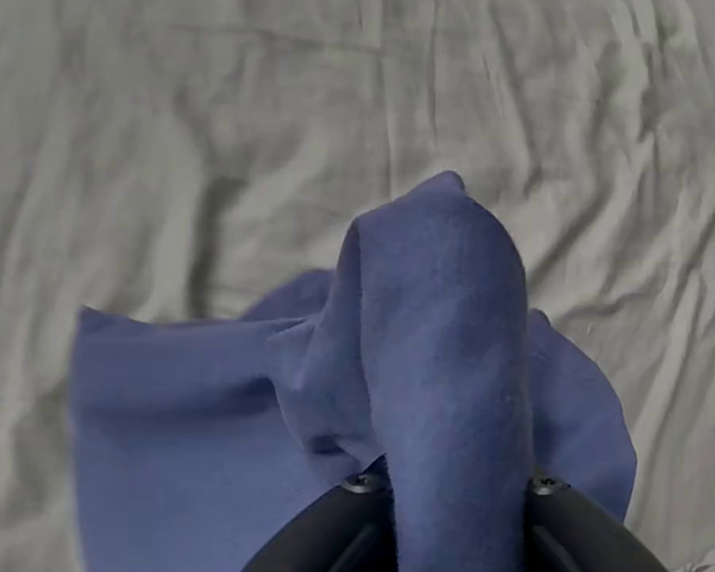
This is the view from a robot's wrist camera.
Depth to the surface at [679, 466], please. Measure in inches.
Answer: 9.0 in
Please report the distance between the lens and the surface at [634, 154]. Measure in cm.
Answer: 30.4 cm
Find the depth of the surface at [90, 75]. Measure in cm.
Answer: 22.7 cm
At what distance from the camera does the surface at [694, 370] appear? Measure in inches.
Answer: 10.0 in
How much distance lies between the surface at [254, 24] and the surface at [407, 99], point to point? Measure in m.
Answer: 0.115 m
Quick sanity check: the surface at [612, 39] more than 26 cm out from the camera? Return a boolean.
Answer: true
